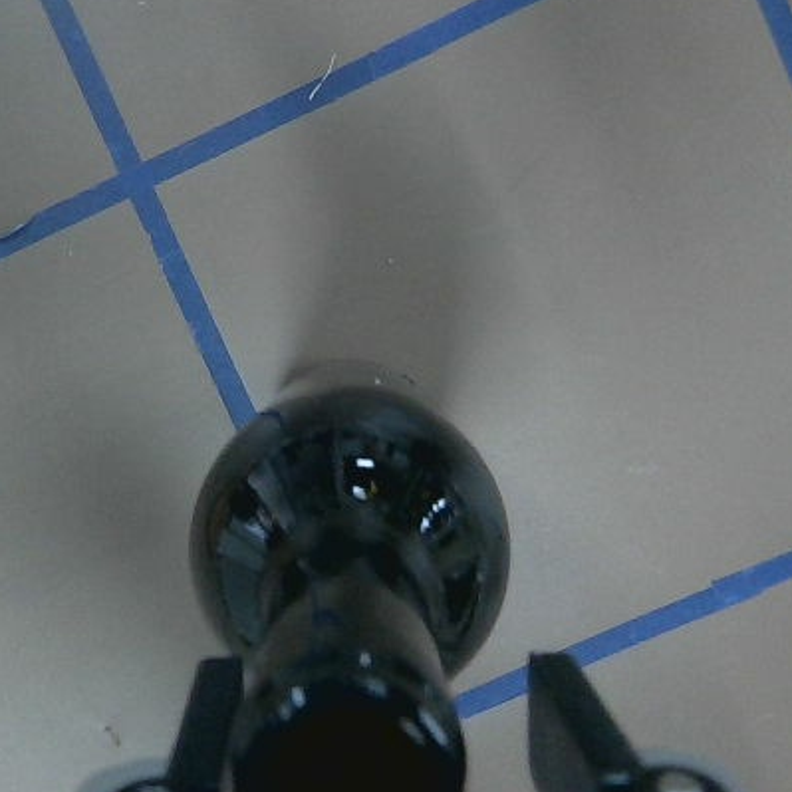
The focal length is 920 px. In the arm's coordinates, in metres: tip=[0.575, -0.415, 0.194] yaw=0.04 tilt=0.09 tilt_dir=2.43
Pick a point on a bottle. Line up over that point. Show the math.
Bottle: pixel (344, 544)
Going straight down, the gripper lands at: (385, 705)
Error right in the picture ≈ -0.008 m
Error up in the picture ≈ 0.025 m
Picture right, in the arm's axes = (cos(yaw), sin(yaw)) = (cos(0.04), sin(0.04)) = (0.999, 0.040)
Picture up, in the arm's axes = (-sin(yaw), cos(yaw)) = (-0.040, 0.999)
Move = error right × picture right + error up × picture up = -0.008 × (0.999, 0.040) + 0.025 × (-0.040, 0.999) = (-0.009, 0.025) m
New position = tip + move = (0.575, -0.415) + (-0.009, 0.025) = (0.566, -0.390) m
Length of the move = √((-0.009)² + 0.025²) = 0.027 m
Lined up already (within 0.02 m)? 0.027 ≥ 0.02, so no
